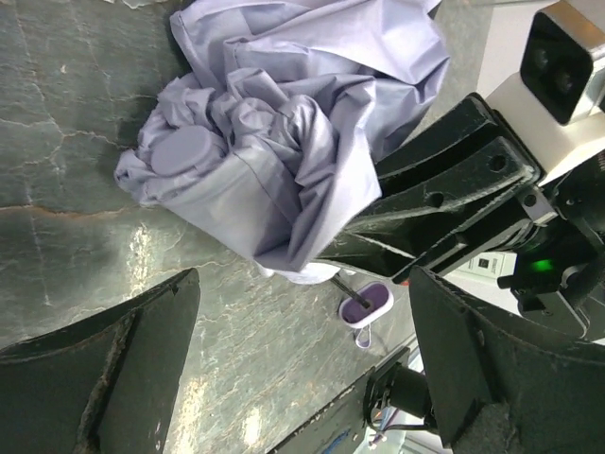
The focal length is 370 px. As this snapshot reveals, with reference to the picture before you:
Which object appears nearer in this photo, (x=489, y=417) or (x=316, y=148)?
(x=489, y=417)

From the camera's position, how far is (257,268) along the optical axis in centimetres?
23.0

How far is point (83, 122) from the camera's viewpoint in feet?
0.415

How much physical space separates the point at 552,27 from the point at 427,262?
0.123 m

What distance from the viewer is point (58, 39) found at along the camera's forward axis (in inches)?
4.54

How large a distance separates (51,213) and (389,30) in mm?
161

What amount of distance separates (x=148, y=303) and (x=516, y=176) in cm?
16.2

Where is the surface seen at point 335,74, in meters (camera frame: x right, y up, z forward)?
(0.011, 0.066, 0.157)

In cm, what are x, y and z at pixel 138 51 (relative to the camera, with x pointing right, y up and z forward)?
(-6.4, 6.6, 13.8)

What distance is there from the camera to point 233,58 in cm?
14.5

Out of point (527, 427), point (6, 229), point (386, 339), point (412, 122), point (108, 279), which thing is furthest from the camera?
point (386, 339)

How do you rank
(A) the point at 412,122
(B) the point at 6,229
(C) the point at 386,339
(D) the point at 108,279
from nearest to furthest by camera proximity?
(B) the point at 6,229, (D) the point at 108,279, (A) the point at 412,122, (C) the point at 386,339

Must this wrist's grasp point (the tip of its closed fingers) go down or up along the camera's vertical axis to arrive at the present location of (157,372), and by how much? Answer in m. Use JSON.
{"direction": "down", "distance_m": 0.022}

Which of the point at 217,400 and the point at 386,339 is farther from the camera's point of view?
the point at 386,339

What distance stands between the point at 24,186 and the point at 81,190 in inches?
0.70

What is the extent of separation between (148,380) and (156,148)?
78mm

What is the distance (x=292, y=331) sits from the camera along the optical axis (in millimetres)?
288

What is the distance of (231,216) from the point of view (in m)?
0.143

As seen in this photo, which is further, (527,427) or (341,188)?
(341,188)

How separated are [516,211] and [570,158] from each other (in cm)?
3.5

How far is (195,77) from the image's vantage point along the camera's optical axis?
153 mm

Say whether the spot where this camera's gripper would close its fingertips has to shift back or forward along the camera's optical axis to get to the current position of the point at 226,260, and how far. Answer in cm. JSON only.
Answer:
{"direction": "forward", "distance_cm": 5.6}

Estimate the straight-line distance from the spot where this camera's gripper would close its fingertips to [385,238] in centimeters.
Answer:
7.5

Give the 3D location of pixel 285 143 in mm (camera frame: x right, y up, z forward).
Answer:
(-8, 31, 138)

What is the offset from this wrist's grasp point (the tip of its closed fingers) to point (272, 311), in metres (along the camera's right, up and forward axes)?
(-0.023, -0.038, 0.109)

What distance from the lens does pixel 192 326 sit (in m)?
0.141

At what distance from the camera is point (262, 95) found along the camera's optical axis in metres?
0.144
